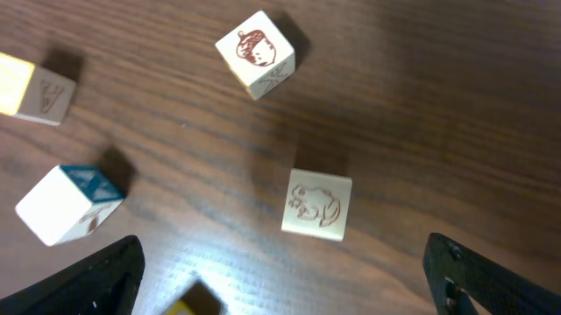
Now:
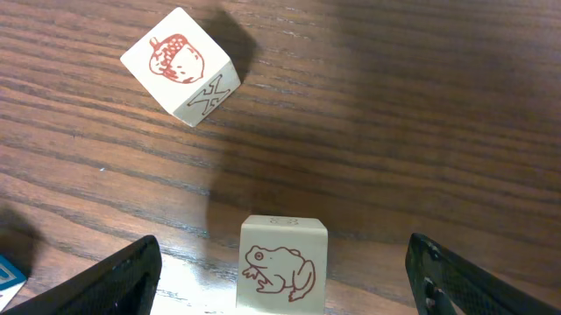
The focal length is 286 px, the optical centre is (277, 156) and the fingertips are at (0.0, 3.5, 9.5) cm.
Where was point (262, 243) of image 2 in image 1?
[305, 183]
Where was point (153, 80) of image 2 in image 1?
[237, 62]
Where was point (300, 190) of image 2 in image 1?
[331, 156]
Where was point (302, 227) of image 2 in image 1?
[335, 177]
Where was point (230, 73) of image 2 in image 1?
[291, 62]
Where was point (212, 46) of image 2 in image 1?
[282, 41]
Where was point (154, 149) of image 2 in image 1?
[223, 114]
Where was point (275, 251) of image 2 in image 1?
[313, 191]
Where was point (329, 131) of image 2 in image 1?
[359, 114]
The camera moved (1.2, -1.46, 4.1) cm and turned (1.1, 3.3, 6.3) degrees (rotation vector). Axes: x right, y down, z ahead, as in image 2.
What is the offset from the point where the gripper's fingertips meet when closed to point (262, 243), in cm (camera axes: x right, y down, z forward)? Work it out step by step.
Same point in image 1: (305, 183)
Lens distortion: small
With the camera's turn undone = (305, 183) rotated by (-1.1, -3.3, -6.3) degrees = (292, 186)
Disparity in y = 186 - 243 = -57 px
Pixels from centre = 186 - 156 = 30 px
Depth = (focal length * move down - pixels from centre * move ahead) / disparity = (286 * (-1.46) - 30 * 4.1) / (-57) = (-417.56 - 123) / (-57) = -540.56 / (-57) = 9.5 cm
Right of the camera = (x - centre x) * depth / focal length = (262 - 277) * 9.5 / 286 = -0.5 cm
Down from the camera = (y - centre y) * depth / focal length = (243 - 156) * 9.5 / 286 = 2.9 cm
Offset = (right, down, depth) - fingertips = (-0.5, 2.9, 9.5) - (0.0, 3.5, 9.5) = (-0.5, -0.6, 0.0) cm
Between the fingers? yes
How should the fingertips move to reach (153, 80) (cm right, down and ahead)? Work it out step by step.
Same point in image 1: (237, 62)
Lens distortion: small
With the camera's turn undone = (237, 62) rotated by (-1.1, -3.3, -6.3) degrees = (211, 73)
Disparity in x = 211 - 153 = 58 px
Pixels from centre = 211 - 277 = -66 px
Depth = (focal length * move right - pixels from centre * move ahead) / disparity = (286 * 1.2 - (-66) * 4.1) / 58 = (343.2 - (-270.6)) / 58 = 613.8 / 58 = 10.6 cm
Right of the camera = (x - centre x) * depth / focal length = (153 - 277) * 10.6 / 286 = -4.6 cm
Down from the camera = (y - centre y) * depth / focal length = (80 - 156) * 10.6 / 286 = -2.8 cm
Offset = (right, down, depth) - fingertips = (-4.6, -2.8, 10.6) - (0.0, 3.5, 9.5) = (-4.6, -6.3, 1.1) cm
Between the fingers? no
